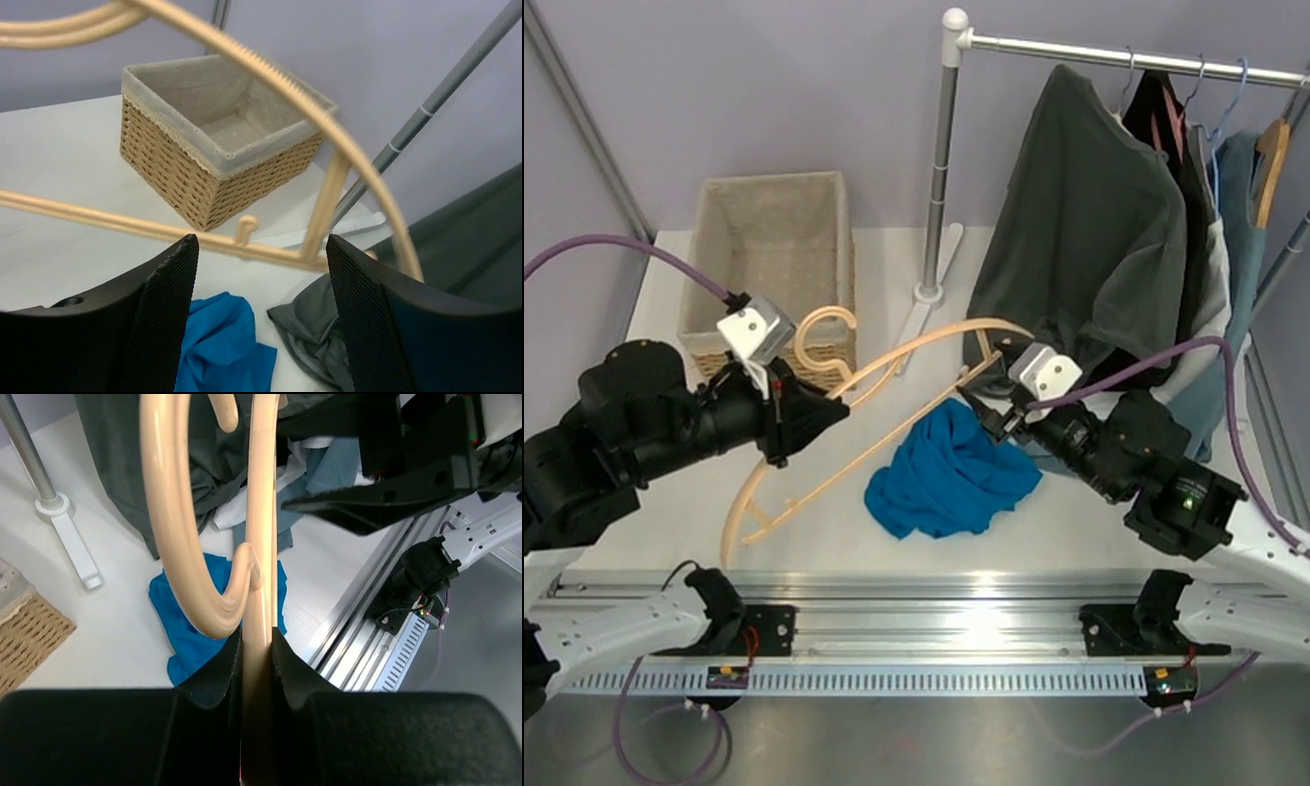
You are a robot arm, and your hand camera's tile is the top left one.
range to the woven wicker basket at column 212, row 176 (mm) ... 475
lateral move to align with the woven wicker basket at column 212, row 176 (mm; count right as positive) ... -74
